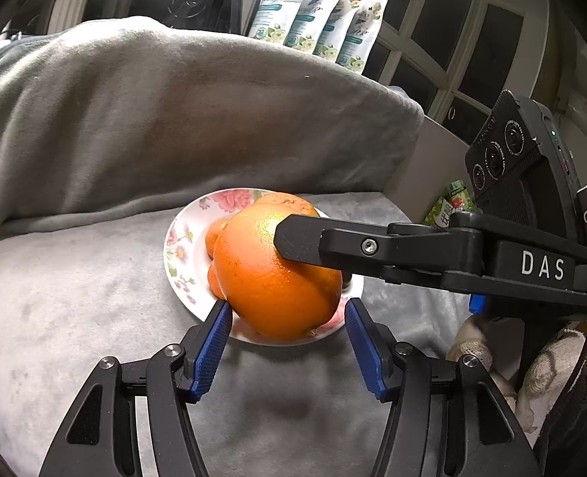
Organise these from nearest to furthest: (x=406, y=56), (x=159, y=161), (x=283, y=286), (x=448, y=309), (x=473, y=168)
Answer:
1. (x=283, y=286)
2. (x=473, y=168)
3. (x=159, y=161)
4. (x=448, y=309)
5. (x=406, y=56)

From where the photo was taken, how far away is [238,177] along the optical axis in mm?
281

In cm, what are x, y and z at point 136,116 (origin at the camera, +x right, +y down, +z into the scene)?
(-14.0, -11.0, 15.8)

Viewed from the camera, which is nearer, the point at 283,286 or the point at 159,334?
the point at 283,286

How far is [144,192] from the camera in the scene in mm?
224

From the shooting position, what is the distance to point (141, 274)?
17.4 centimetres

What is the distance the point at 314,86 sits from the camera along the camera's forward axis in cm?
23.3

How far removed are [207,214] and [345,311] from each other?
0.165m

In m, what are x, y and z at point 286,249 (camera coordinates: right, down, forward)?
(-0.003, 0.004, 0.094)

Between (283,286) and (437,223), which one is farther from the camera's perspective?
(437,223)

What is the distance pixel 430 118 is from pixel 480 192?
35.9cm

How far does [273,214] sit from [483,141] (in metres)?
0.142

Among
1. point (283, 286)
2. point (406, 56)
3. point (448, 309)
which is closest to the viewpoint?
point (283, 286)

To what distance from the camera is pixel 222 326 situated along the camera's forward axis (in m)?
0.098

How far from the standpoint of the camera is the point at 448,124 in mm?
1463

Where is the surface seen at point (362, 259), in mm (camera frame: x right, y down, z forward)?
(23, 7, 76)

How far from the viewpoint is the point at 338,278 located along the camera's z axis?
11.5 centimetres

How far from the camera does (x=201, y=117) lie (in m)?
0.198

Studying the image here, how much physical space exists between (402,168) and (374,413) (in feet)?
1.464

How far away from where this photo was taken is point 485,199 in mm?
117

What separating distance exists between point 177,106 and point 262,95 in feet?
0.289

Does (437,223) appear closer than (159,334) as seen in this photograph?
No

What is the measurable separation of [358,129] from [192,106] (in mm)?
228
